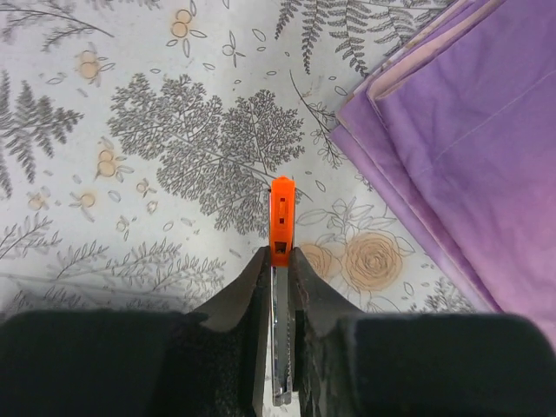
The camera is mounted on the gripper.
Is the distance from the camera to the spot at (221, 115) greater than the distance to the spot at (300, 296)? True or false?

True

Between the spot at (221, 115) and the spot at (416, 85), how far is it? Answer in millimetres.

115 millimetres

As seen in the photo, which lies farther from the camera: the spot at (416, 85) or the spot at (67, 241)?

The spot at (67, 241)

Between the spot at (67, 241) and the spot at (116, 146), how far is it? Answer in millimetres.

70 millimetres

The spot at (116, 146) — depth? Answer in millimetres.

210 millimetres

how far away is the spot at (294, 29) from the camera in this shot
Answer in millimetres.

204 millimetres

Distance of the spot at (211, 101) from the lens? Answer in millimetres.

208 millimetres

